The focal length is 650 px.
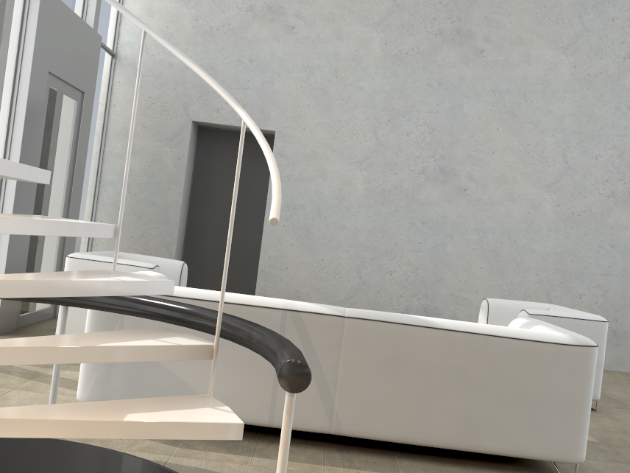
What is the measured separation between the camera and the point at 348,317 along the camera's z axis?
3.25 metres

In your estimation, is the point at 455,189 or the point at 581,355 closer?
the point at 581,355

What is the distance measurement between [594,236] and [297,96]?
352 cm

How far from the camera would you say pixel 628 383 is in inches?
246

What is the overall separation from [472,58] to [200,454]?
537cm

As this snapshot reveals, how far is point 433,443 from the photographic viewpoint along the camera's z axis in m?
3.24

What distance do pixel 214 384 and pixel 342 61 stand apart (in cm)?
461

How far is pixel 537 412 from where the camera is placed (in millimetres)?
3235

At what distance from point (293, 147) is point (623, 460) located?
14.5ft

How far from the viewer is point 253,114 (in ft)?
22.9

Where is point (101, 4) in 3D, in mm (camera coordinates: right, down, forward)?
(-2128, -2320, 6522)

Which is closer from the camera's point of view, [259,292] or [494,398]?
[494,398]

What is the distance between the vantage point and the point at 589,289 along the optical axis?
6946mm

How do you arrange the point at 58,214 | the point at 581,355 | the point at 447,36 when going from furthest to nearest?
the point at 447,36 → the point at 58,214 → the point at 581,355

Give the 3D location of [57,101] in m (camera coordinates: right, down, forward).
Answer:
(-2.20, -1.15, 5.59)

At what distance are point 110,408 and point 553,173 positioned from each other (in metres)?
5.86

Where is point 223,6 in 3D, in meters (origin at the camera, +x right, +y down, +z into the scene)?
(-0.98, -2.46, 6.98)

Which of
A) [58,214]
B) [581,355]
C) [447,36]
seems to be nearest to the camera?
[581,355]

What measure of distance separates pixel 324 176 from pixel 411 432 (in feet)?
13.4

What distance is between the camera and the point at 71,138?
599cm

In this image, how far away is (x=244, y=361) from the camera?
325 cm

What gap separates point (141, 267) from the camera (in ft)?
15.4

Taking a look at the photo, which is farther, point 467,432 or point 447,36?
point 447,36
